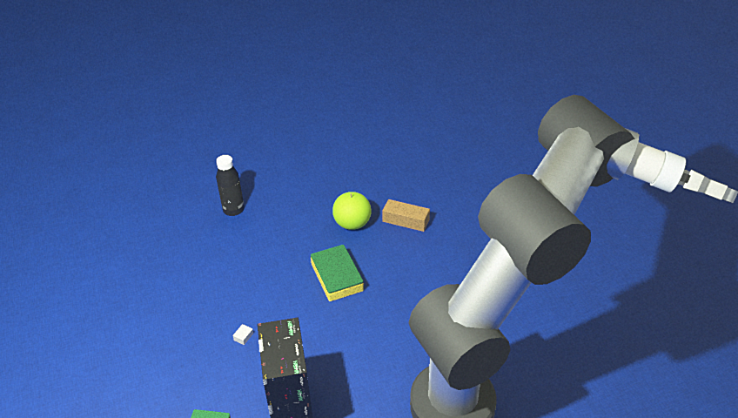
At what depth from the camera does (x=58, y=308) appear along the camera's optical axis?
4.567ft

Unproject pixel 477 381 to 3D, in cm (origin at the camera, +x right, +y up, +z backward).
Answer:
(15.4, -24.6, -108.9)

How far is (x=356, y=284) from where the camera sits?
1384 mm

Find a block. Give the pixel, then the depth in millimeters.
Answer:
[243, 334], 1321 millimeters

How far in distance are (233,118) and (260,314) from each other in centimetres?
61.6

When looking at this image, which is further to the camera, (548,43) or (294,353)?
(548,43)

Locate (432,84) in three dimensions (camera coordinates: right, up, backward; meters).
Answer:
(0.157, 0.309, -1.905)

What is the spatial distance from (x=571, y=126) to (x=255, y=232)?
0.666 m

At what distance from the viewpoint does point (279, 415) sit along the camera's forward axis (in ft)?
3.748

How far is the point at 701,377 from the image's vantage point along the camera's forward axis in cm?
125.0

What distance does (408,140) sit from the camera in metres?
1.738

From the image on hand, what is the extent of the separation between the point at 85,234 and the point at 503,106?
98.3 cm

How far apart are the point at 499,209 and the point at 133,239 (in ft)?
2.699

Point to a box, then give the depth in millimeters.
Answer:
(405, 215), 1508 millimeters

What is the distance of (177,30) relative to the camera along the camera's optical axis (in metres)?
2.135

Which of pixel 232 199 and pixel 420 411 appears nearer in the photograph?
pixel 420 411

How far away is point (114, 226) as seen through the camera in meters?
1.550

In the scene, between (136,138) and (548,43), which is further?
(548,43)

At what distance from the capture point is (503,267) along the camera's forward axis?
1008 millimetres
